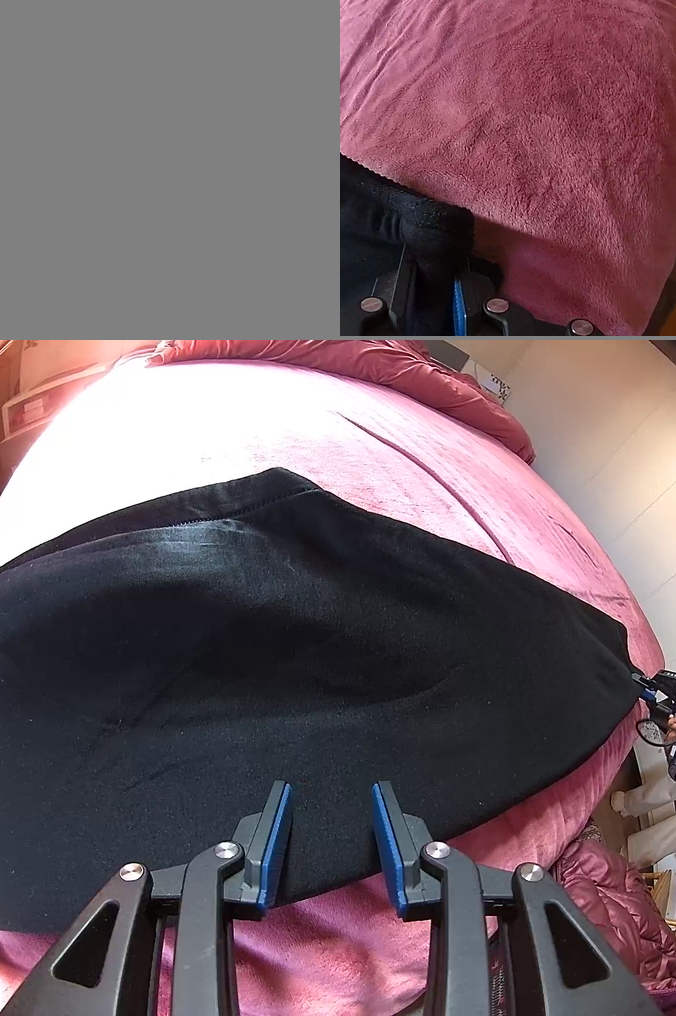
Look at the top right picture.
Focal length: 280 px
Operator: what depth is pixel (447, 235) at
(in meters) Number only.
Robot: 0.108
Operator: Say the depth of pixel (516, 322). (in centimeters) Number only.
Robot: 7.4
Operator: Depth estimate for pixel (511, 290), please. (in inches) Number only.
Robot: 4.2
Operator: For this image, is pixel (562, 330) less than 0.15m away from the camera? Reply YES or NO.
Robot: YES.
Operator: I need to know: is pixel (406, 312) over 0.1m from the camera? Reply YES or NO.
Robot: NO.
